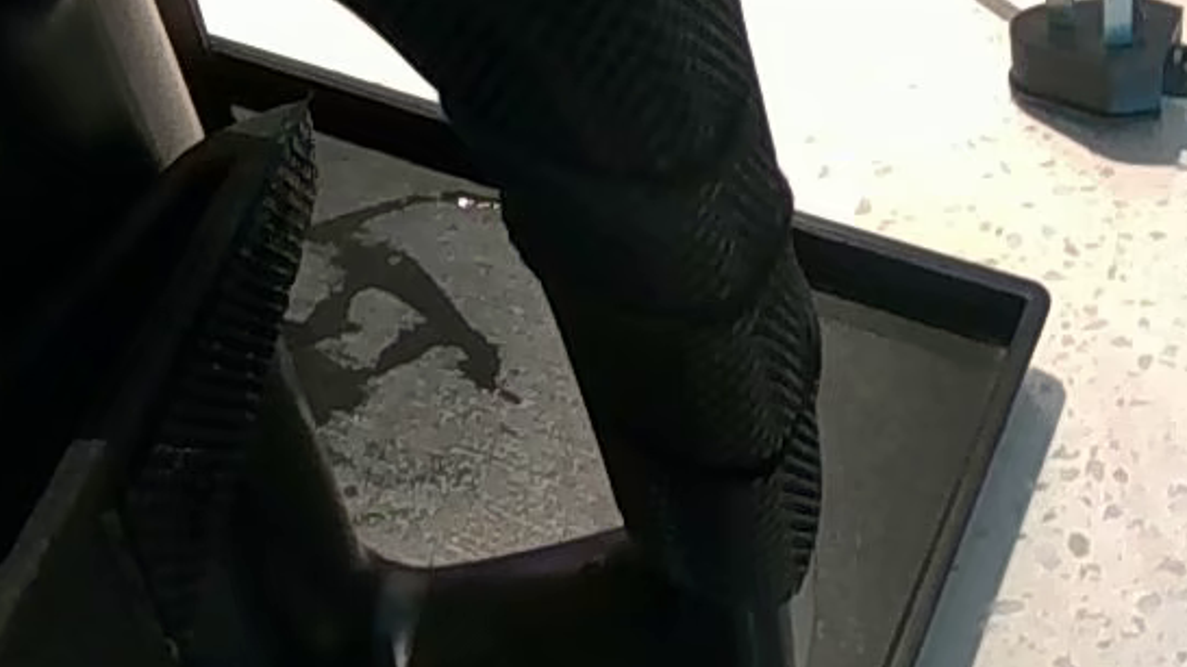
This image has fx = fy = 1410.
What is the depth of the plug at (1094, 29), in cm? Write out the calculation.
Actual size ~ 3.8 cm
Endpoints: (1009, 29), (1179, 29)
Size in pixels = 1179 - 1009 = 170 px
Depth = focal length * actual size / size in pixels = 1410 * 3.8 / 170 = 31.5 cm
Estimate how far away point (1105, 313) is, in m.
0.290
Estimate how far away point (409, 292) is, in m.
0.288
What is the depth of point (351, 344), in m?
0.280
